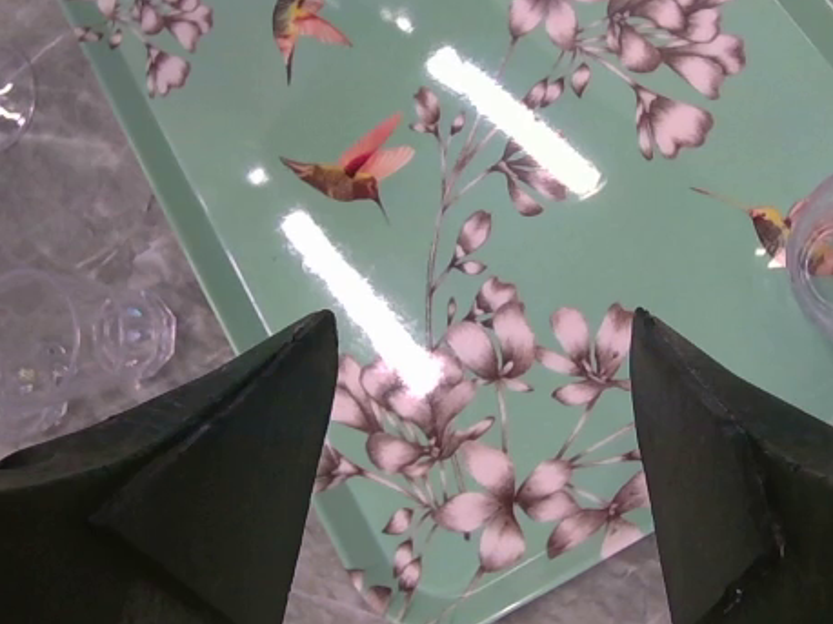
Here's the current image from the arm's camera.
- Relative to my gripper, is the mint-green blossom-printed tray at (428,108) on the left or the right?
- Left.
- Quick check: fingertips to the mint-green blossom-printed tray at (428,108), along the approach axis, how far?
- 7.4 in.
